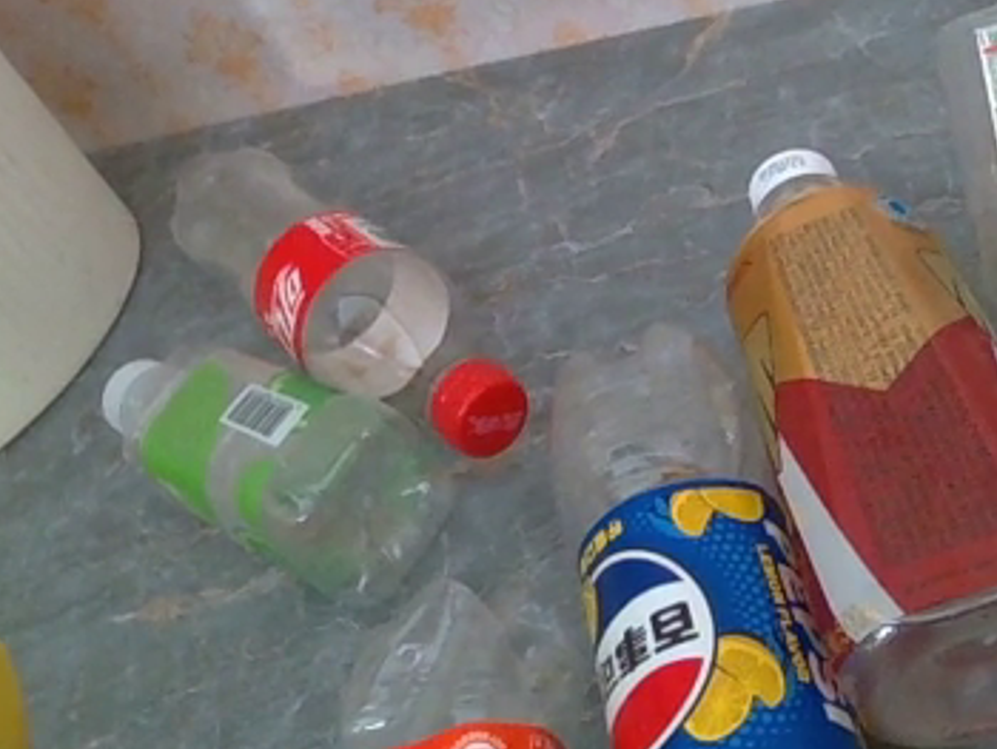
**Question:** A person stands opposite the camera, facing it. Is 'reach right from the blue-labelled bottle near 716,693' the right advice for getting the big brown-and-red bottle near 915,451?
(A) no
(B) yes
**Answer:** A

**Question:** Which side of the frame, right or left, would you cut away to lose the blue-labelled bottle near 716,693 while keeping the big brown-and-red bottle near 915,451?
(A) right
(B) left
**Answer:** B

